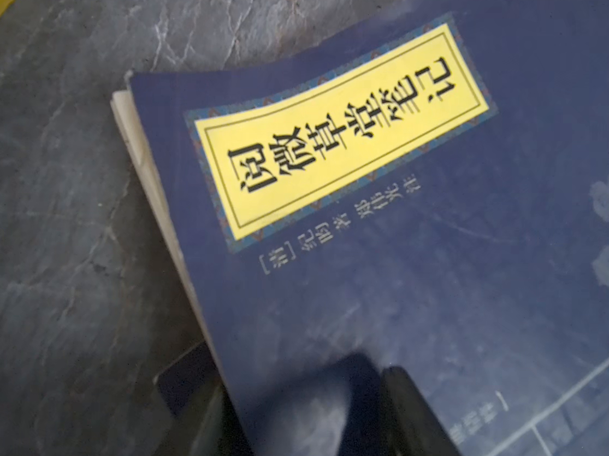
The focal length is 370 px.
To make the centring error on the navy book worse, should the camera be rotated right or left?
a) right b) left
b)
If the gripper must move toward the navy book, should it shift left or right in this view?
a) left b) right
b)
